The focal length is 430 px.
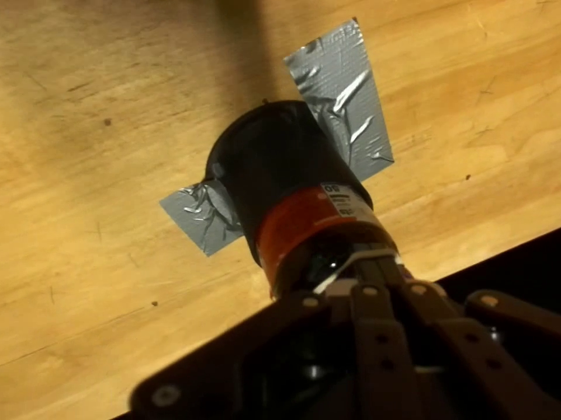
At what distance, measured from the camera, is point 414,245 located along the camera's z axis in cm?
42.9

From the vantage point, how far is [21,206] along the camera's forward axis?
26.7cm

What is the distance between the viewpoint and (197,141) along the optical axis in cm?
27.6

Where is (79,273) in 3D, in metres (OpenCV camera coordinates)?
(-0.146, 0.047, 0.316)

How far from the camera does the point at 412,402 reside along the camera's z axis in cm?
7.5

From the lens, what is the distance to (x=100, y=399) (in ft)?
1.397

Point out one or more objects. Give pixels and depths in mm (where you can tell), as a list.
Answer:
- brown cup (312, 235): 211 mm
- rubber band (367, 254)

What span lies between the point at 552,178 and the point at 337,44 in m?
0.303

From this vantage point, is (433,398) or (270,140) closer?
(433,398)

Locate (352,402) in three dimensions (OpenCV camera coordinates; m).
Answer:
(0.014, 0.038, 0.084)

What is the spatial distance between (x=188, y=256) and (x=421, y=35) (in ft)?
0.758

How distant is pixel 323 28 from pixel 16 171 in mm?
196

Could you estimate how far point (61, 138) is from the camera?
0.810 feet

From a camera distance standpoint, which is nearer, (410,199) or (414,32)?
(414,32)

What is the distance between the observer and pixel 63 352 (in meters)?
0.365

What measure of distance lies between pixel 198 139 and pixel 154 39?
0.066 metres

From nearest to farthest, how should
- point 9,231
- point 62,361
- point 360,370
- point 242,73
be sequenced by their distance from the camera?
point 360,370 → point 242,73 → point 9,231 → point 62,361

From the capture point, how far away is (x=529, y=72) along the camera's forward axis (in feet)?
1.069
